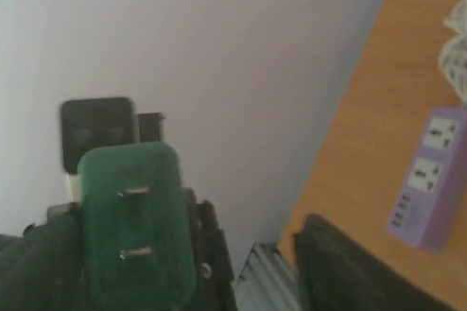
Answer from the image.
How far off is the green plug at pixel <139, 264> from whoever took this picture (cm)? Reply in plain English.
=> It's 8.6 centimeters away.
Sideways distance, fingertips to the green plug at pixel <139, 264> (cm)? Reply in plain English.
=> Approximately 1.2 centimeters to the left.
